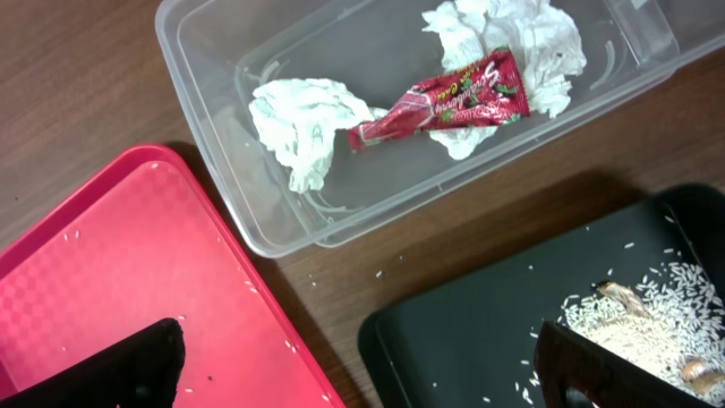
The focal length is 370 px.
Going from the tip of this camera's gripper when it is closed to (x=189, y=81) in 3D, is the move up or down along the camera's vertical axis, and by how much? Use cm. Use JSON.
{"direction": "up", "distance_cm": 11.4}

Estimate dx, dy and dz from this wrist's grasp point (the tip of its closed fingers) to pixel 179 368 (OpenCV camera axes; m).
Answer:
(-0.047, 0.009, 0.001)

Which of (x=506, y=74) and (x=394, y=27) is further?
(x=394, y=27)

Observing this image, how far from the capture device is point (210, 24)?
10.20 inches

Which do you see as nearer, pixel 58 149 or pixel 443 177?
pixel 443 177

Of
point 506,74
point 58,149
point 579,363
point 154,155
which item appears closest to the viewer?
point 579,363

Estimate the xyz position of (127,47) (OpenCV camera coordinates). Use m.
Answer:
(-0.227, -0.152, 0.356)

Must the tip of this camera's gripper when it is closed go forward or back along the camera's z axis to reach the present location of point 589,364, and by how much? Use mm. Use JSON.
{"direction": "back", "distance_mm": 21}

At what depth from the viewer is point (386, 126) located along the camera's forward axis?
283 millimetres

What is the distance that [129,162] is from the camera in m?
0.339

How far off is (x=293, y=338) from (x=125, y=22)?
1.130 feet

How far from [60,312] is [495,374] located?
40.7cm

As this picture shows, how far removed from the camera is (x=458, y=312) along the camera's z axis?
29.8cm

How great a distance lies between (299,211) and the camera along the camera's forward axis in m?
0.313

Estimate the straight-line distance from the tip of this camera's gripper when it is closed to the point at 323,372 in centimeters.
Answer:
24.3

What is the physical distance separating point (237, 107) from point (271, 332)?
7.69 inches

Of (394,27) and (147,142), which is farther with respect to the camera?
(147,142)

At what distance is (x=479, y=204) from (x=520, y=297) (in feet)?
0.263

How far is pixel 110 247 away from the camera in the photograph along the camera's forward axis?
0.350 meters

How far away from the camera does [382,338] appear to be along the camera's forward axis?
0.307 m

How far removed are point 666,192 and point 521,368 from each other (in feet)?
0.559

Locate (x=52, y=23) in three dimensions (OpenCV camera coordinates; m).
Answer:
(-0.312, -0.182, 0.370)

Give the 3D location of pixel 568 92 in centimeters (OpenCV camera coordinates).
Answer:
(16.6, -8.8, 29.0)

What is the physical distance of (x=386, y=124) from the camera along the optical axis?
0.283 m

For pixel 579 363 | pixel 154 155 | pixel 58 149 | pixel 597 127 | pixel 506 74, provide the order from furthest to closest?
1. pixel 58 149
2. pixel 154 155
3. pixel 597 127
4. pixel 506 74
5. pixel 579 363

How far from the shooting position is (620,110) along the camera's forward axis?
0.939 ft

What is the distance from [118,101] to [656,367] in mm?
515
